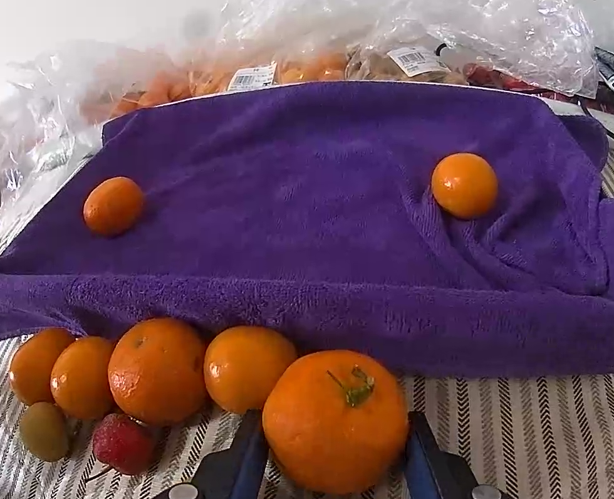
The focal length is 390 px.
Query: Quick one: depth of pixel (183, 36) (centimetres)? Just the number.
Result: 41.2
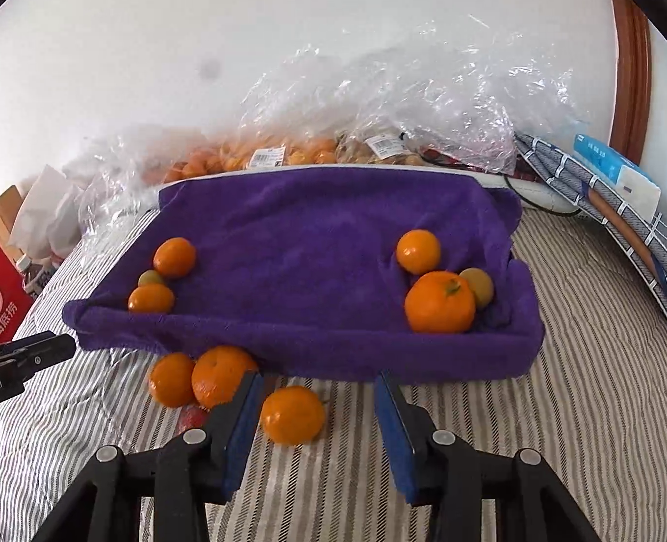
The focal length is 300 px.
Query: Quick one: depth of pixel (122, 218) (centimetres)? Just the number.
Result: 32.3
